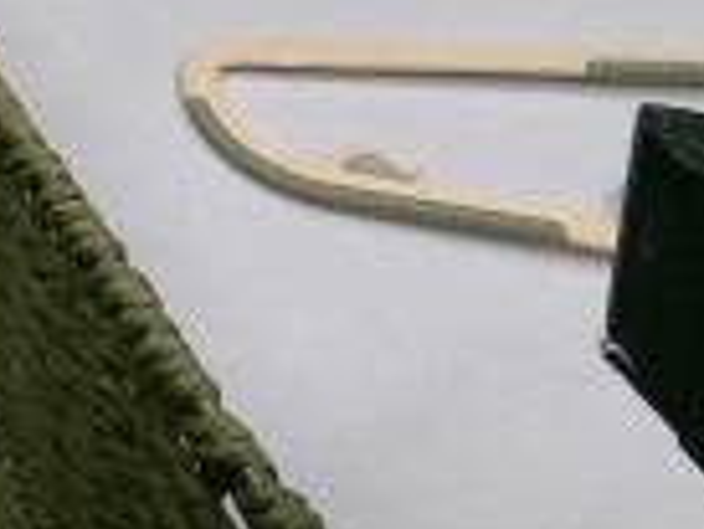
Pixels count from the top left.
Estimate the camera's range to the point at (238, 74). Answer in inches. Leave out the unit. 14.6
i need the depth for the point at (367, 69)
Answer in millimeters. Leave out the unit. 379
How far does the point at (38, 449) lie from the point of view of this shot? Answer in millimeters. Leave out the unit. 224
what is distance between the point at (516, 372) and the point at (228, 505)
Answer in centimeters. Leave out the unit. 16.9
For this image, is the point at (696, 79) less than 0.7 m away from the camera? yes
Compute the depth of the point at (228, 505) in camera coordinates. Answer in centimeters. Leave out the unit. 14.9
